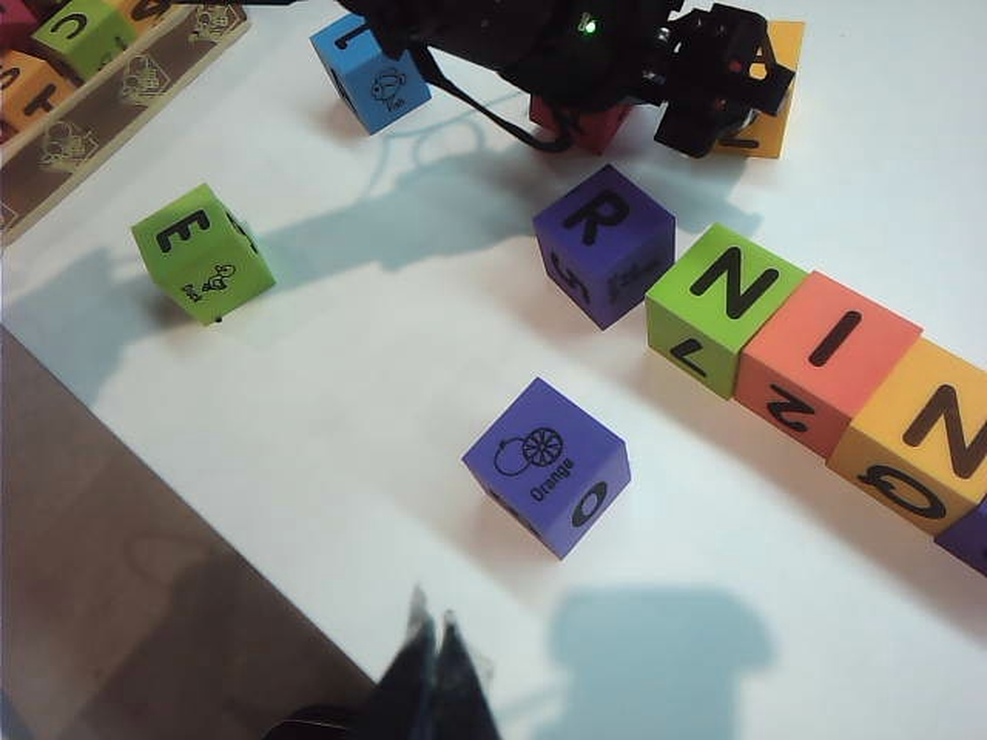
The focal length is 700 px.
- the yellow block at [762, 139] side relative to gripper (left/right): Right
- the purple letter block at [964, 538] horizontal offset from tool tip: 191 mm right
- jaw tips to the yellow block at [762, 139] forward along the approach axis: 345 mm
- the purple letter block at [964, 538] depth along approach from the jaw tips: 146 mm
